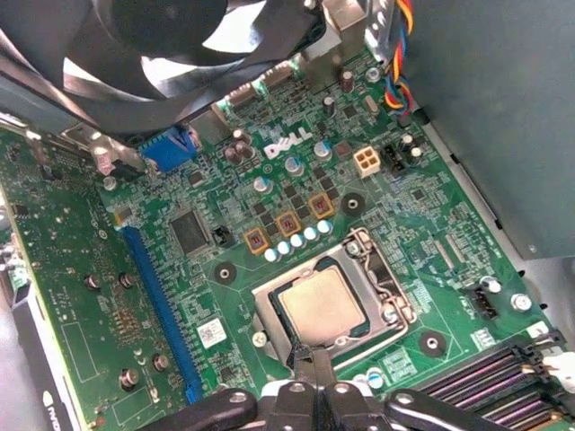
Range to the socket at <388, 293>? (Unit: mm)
173 mm

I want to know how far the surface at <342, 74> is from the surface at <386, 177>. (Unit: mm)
58 mm

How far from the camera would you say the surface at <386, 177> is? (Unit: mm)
184 mm

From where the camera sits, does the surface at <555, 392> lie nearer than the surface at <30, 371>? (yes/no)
no

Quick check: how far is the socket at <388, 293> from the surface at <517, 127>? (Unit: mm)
90 mm

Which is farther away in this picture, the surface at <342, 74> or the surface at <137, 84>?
the surface at <342, 74>

